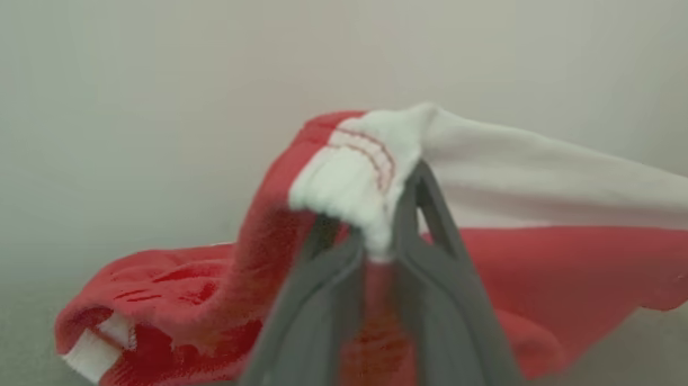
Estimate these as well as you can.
What distance separates the surface at (169,212) from the camera, in millimetres? Leave out the unit.
450

Who is nearer to the camera, the surface at (57,252) or the surface at (9,16)?
surface at (9,16)

Work out whether the surface at (205,174) or the surface at (53,27) is the more distant one.
surface at (205,174)

Any idea how far the surface at (53,27) is from the surface at (169,212), in millimetres? Leave out the unit.
162

Estimate depth: the surface at (224,203). Use millimetres. Leave out the unit.
463

I'd like the distance from the camera to the surface at (73,182). Use millimetres. Leave out the unit.
409

what is distance between the surface at (9,16) and the surface at (57,252)
Use millimetres. Leave out the unit.
180

